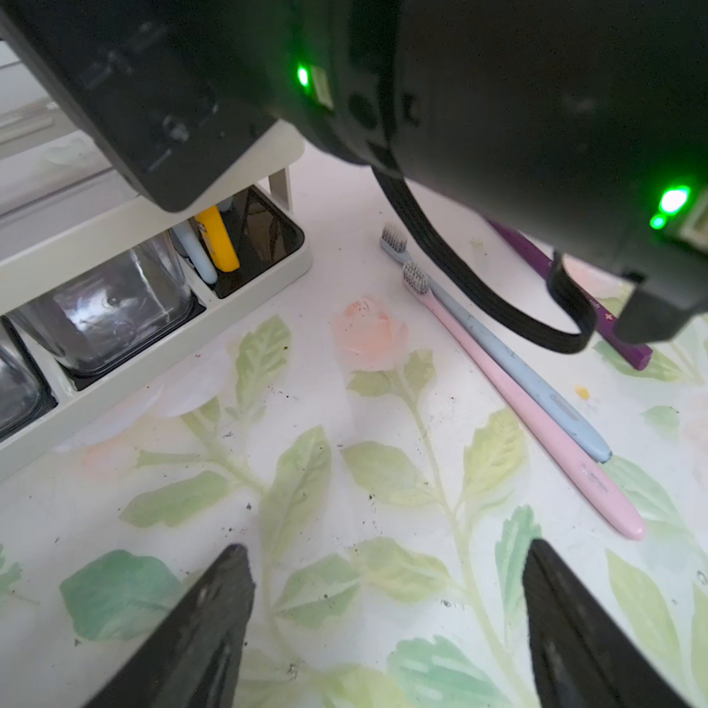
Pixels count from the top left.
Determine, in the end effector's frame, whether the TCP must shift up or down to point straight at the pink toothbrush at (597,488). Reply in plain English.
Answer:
In the end effector's frame, the vertical direction toward the pink toothbrush at (597,488) is down.
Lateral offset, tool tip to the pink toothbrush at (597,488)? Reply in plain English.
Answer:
Centering the tool tip on the pink toothbrush calls for a sideways translation of 10.5 cm right.
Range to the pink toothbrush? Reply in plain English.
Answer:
The pink toothbrush sits 21.7 cm from the camera.
